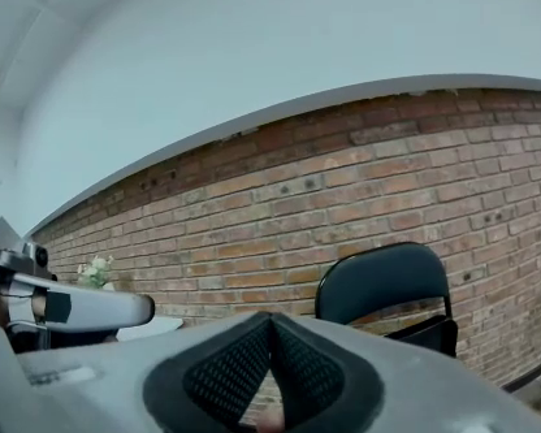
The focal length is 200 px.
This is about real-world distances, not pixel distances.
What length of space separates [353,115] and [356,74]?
0.492ft

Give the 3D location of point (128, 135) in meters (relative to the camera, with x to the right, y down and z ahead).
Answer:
(-0.568, -0.320, 0.663)

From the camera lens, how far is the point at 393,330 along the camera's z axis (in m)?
0.57

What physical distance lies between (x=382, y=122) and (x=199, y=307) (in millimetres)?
971

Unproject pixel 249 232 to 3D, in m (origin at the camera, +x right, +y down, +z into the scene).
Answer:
(-0.075, 0.055, 0.689)

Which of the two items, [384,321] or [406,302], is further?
[384,321]

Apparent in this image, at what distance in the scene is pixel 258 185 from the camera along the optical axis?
675 mm

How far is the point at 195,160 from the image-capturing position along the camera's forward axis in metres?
0.74

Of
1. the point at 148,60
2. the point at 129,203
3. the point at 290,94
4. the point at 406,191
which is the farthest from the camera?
the point at 129,203

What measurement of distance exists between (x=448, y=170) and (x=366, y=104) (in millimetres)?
352

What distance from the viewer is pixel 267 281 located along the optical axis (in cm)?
67.8

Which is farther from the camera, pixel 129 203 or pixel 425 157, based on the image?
pixel 129 203

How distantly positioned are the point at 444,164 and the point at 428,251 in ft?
0.96

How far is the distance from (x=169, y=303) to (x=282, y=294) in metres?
0.53

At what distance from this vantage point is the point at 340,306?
0.50 metres

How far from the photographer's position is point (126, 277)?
874 millimetres

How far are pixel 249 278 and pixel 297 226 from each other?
256 millimetres

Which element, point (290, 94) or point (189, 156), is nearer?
point (290, 94)

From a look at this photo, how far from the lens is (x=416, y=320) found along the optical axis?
21.45 inches

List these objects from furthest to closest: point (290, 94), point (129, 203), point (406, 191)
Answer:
point (129, 203)
point (406, 191)
point (290, 94)

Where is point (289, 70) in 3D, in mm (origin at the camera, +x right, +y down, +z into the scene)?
(53, -423, 499)

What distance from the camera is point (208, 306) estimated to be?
0.74m

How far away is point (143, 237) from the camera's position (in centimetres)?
82.6
